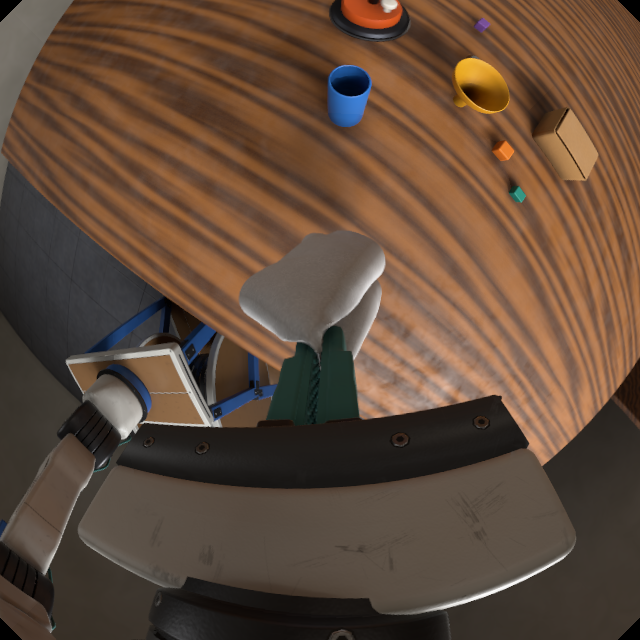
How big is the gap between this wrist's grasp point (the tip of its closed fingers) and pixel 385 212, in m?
0.352

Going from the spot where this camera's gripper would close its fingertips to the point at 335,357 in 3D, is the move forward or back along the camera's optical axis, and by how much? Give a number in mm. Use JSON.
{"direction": "back", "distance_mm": 37}

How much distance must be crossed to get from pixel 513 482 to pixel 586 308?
0.822 meters

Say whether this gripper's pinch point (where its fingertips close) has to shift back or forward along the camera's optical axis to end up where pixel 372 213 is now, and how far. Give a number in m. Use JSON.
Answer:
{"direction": "forward", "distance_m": 0.270}

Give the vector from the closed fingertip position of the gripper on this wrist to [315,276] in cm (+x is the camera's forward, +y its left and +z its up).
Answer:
(2.1, 0.5, 4.2)

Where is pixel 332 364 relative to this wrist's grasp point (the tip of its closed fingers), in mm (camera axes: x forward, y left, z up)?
(-42, -3, -6)

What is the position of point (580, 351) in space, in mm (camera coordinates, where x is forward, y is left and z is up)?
(516, -791, -96)

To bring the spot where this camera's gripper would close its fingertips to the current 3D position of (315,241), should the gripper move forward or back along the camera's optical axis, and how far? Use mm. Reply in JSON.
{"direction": "forward", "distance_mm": 112}

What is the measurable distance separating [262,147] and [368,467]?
47.9 centimetres

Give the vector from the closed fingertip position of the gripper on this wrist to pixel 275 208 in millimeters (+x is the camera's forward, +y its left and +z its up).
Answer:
(274, 79, 207)

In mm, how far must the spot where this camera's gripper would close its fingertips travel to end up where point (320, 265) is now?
65

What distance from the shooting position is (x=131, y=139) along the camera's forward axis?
0.358 metres

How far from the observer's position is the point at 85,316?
1449 millimetres

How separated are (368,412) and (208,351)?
1.007 meters

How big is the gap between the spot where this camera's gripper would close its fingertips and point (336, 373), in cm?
4.9

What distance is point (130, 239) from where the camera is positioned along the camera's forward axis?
450mm

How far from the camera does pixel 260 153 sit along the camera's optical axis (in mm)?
385

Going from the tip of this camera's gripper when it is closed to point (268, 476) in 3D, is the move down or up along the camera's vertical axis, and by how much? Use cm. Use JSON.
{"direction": "down", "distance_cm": 2.1}

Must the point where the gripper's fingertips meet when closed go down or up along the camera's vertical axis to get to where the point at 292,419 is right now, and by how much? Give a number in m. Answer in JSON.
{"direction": "down", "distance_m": 0.020}

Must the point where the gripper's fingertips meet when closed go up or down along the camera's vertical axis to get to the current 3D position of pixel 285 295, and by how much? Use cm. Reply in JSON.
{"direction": "up", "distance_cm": 2.8}
